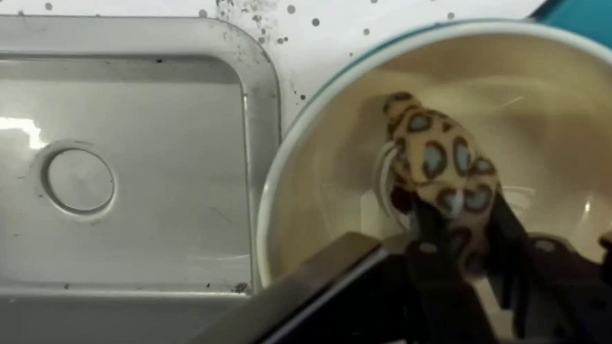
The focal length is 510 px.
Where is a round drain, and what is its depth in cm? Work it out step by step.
Position in the image: (79, 179)
Edges: (53, 156), (104, 207)
Size in pixels = √((104 - 53)² + (207 - 156)²) = 72 px
Real size ≈ 4.0 cm
Depth = focal length · real size / size in pixels = 510 · 4.0 / 72 = 28.3 cm
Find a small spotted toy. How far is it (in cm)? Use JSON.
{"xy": [441, 166], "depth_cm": 14.8}
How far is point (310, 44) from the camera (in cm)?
20.0
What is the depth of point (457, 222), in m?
0.145
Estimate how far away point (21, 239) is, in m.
0.302
